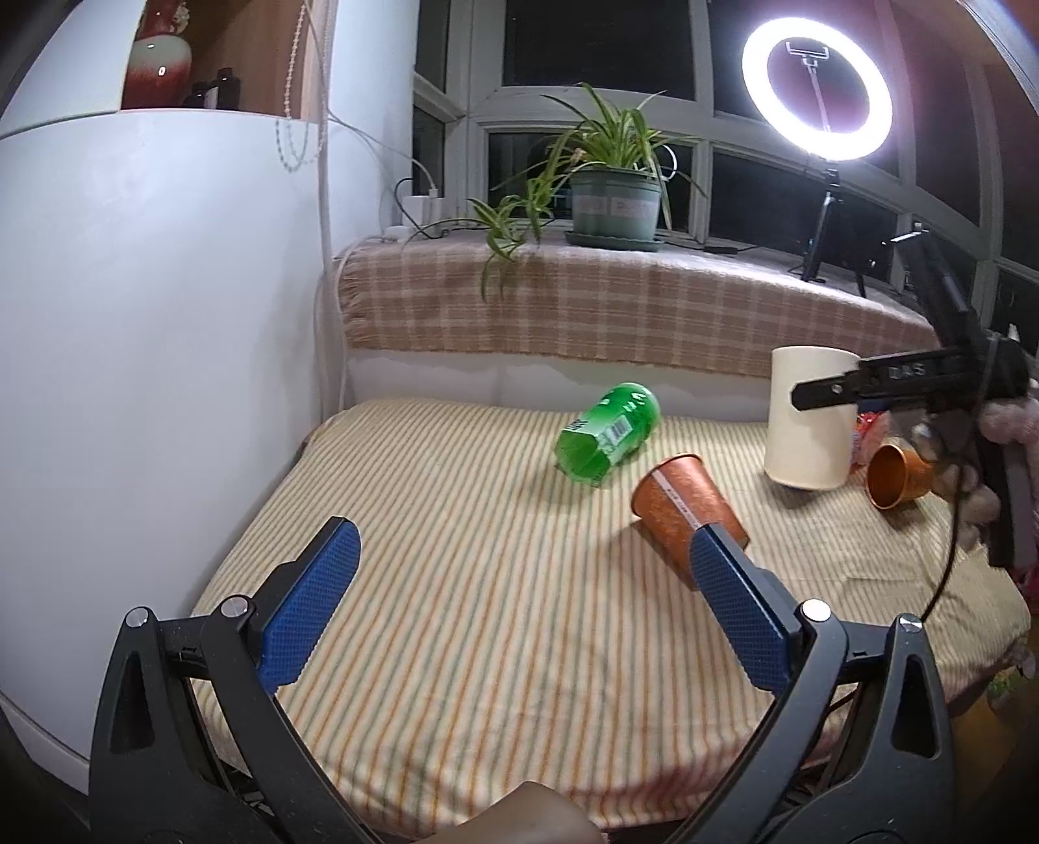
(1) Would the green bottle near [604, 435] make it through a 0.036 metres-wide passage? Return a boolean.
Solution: False
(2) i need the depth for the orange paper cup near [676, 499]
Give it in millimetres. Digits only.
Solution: 273
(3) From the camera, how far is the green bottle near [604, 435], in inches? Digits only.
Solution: 13.9
